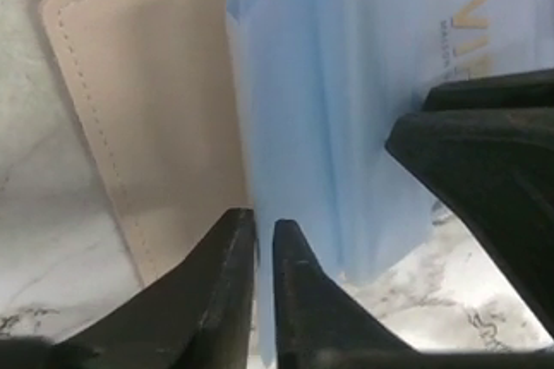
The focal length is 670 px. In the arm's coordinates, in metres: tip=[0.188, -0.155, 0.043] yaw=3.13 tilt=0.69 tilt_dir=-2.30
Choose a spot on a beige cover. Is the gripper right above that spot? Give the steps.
Beige cover: pixel (138, 38)
Going straight down, the gripper lands at: (203, 184)
Offset right in the picture ≈ -0.014 m
Offset up in the picture ≈ 0.040 m
Picture right, in the arm's axes = (cos(yaw), sin(yaw)) = (cos(3.13), sin(3.13)) = (-1.000, 0.012)
Picture up, in the arm's axes = (-sin(yaw), cos(yaw)) = (-0.012, -1.000)
Move = offset right * picture right + offset up * picture up = -0.014 * (-1.000, 0.012) + 0.040 * (-0.012, -1.000) = (0.014, -0.040) m
Target = tip + move = (0.188, -0.155) + (0.014, -0.040) = (0.202, -0.195) m
Distance to move = sqrt(0.014^2 + (-0.040)^2) = 0.042 m
Lined up (within 0.02 m)? 0.042 >= 0.02, so no
